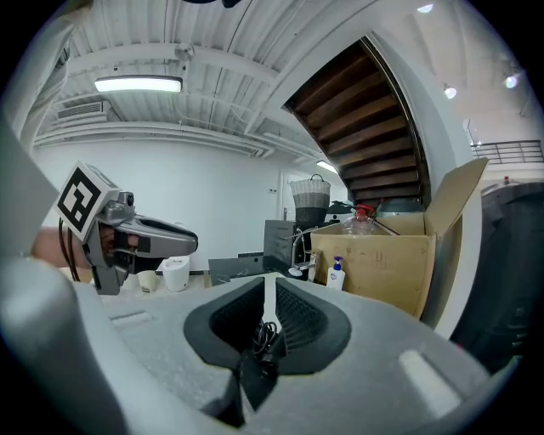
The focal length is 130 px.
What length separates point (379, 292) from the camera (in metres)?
0.34

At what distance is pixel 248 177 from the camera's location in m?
2.70

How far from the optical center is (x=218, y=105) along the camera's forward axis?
5.333 feet

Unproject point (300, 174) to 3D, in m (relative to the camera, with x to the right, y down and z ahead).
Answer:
(0.813, -1.089, 3.356)

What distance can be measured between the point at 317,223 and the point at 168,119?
9.978 feet

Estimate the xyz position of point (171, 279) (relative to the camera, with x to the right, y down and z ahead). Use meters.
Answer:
(-1.450, 0.943, 1.500)

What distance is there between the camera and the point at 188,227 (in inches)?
83.33

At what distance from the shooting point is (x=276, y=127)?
2.11m

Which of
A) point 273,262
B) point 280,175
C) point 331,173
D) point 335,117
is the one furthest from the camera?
point 331,173

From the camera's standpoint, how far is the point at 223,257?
242.8cm

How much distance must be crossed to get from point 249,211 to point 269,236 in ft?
4.73

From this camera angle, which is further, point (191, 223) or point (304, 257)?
point (191, 223)

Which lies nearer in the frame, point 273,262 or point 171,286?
point 273,262

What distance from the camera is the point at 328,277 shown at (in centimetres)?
49.4

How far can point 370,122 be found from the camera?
3.816ft

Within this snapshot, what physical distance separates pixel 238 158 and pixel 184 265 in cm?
226.5

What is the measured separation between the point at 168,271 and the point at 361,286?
7.188ft
